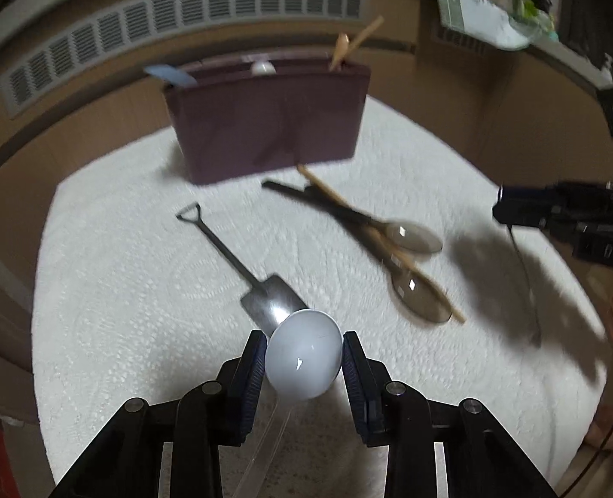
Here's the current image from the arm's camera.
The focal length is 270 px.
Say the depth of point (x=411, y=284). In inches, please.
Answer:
About 6.8 inches.
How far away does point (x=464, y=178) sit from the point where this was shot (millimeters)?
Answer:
About 273 millimeters.
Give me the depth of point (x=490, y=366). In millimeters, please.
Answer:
About 136 millimeters.
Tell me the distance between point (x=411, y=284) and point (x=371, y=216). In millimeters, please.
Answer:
About 67 millimeters.
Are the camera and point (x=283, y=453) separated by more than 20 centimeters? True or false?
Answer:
False.
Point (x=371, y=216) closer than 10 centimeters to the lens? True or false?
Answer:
False.
